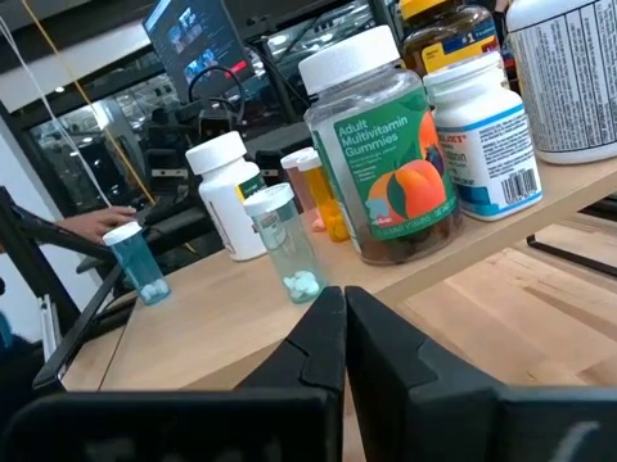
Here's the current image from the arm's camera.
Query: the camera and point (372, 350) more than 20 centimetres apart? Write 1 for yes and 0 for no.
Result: 0
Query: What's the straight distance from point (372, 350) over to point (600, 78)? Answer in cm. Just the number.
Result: 22.9
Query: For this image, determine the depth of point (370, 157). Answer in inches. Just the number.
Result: 7.9
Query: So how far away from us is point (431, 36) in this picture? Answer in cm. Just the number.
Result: 29.5
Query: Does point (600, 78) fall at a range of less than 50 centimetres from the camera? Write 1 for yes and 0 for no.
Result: 1
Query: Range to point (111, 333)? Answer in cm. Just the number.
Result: 29.6
